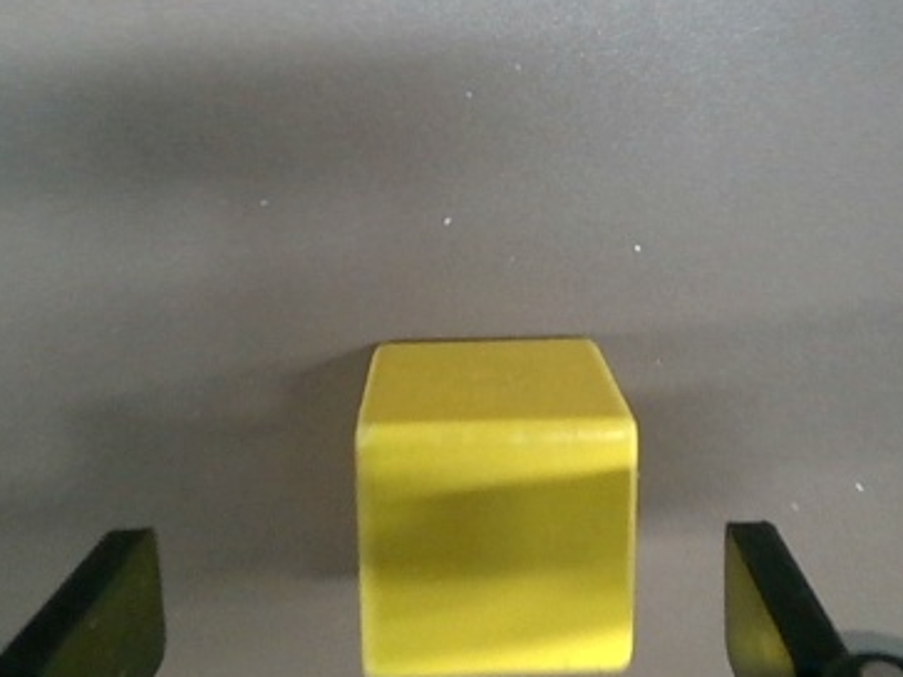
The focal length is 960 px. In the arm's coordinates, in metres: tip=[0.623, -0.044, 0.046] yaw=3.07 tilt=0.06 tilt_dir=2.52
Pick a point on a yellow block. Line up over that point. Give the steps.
Yellow block: pixel (497, 447)
Spot straight below the gripper: (444, 546)
Offset right in the picture ≈ 0.009 m
Offset up in the picture ≈ 0.018 m
Picture right, in the arm's axes = (cos(yaw), sin(yaw)) = (cos(3.07), sin(3.07)) = (-0.997, 0.072)
Picture up, in the arm's axes = (-sin(yaw), cos(yaw)) = (-0.072, -0.997)
Move = offset right * picture right + offset up * picture up = 0.009 * (-0.997, 0.072) + 0.018 * (-0.072, -0.997) = (-0.010, -0.017) m
New position = tip + move = (0.623, -0.044) + (-0.010, -0.017) = (0.613, -0.061) m
Length of the move = sqrt((-0.010)^2 + (-0.017)^2) = 0.01972 m
Lined up to begin with (within 0.02 m)? 0.01972 < 0.02, so yes
